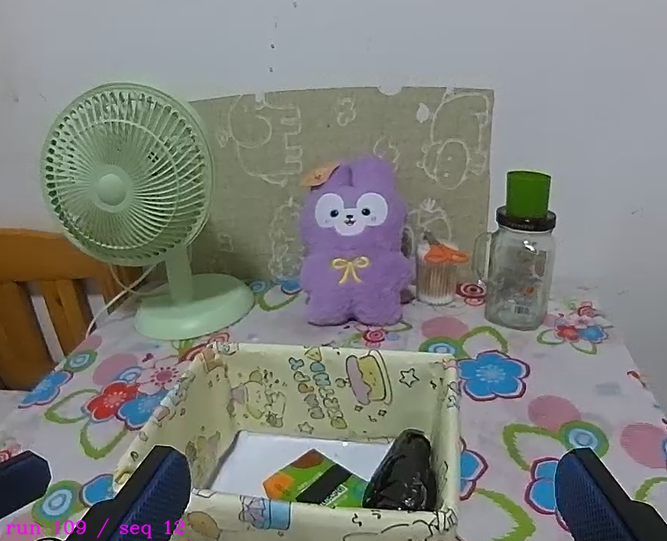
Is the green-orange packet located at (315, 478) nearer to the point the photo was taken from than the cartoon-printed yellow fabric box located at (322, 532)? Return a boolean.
false
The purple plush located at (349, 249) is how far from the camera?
57.0cm
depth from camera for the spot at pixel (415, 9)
55.9cm
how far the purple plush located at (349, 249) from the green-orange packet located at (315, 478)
31.4cm
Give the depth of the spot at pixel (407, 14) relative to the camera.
56.3cm
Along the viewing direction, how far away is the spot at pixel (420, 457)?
27.6cm
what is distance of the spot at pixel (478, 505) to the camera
30.9cm
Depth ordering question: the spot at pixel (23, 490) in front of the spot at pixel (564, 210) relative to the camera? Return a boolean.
true
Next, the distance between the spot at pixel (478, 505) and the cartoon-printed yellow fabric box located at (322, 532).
15.8cm
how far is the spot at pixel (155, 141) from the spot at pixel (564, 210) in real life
54.7cm
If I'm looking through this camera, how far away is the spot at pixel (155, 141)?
45.4cm
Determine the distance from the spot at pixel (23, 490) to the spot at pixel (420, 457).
22.7cm
